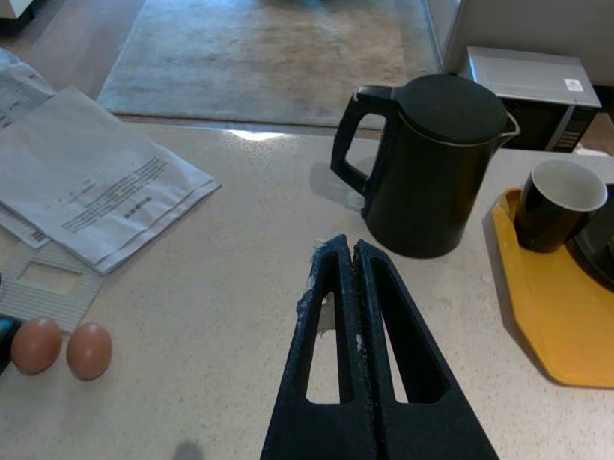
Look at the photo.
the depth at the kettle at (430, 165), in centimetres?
Close to 52.5cm.

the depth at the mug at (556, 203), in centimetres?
Close to 57.6cm.

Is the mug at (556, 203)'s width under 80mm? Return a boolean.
False

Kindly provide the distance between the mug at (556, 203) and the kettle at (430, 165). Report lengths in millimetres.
About 178mm, straight-line.

